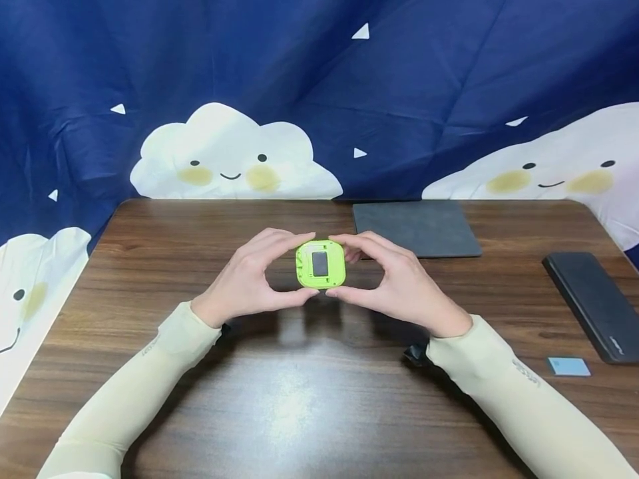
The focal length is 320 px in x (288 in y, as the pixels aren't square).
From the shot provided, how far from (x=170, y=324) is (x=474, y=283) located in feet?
1.650

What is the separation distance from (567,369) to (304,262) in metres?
0.413

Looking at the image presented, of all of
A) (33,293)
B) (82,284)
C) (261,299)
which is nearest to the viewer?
(261,299)

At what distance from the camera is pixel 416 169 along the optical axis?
60.6 centimetres

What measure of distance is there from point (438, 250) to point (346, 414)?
1.137 feet

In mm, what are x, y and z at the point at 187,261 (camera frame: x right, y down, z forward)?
(-263, 49, 606)

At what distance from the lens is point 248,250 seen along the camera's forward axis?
1.272 ft

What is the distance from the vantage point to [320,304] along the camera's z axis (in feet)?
1.809

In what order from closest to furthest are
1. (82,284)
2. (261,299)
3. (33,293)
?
(261,299) → (33,293) → (82,284)

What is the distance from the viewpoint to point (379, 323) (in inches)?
21.29

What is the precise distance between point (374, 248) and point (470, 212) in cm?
40.2

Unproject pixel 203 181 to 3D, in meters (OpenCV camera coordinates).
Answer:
(-0.257, -0.145, 0.682)

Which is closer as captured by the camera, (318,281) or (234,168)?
(318,281)

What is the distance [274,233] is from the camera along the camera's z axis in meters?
0.418

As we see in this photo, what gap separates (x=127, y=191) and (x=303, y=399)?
0.625 metres

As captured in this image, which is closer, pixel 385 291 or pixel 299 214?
pixel 385 291

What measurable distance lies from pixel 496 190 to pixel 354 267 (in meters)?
0.437

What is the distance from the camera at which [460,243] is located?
2.053 feet

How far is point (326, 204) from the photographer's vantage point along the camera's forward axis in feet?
2.408

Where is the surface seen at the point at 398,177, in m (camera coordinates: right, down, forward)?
(0.148, -0.131, 0.634)

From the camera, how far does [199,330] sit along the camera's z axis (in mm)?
377

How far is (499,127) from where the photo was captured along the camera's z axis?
51.1 centimetres
